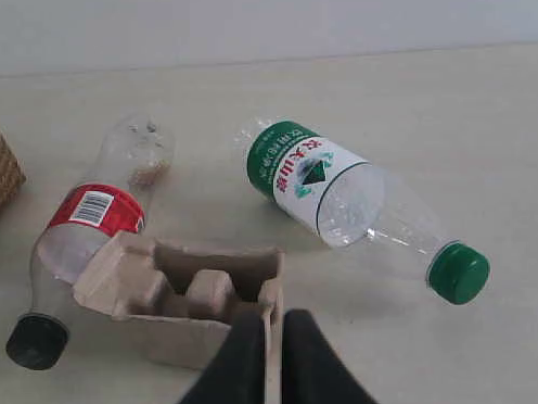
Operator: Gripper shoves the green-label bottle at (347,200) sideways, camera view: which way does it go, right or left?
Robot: right
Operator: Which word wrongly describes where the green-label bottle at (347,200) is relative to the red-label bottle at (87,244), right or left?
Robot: left
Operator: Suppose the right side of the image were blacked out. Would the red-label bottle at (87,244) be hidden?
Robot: no
